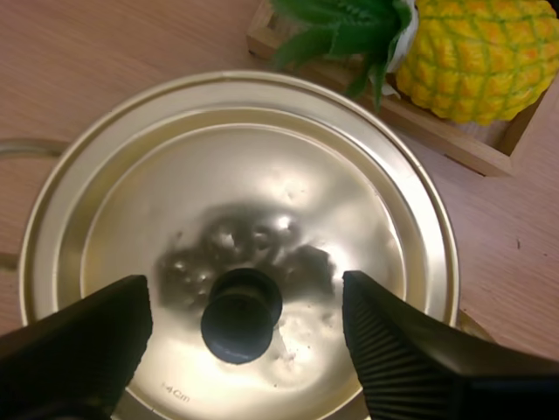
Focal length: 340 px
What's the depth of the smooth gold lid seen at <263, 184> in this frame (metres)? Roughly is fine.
roughly 0.13 m
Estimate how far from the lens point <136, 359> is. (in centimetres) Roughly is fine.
roughly 11 cm
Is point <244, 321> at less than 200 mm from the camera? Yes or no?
yes
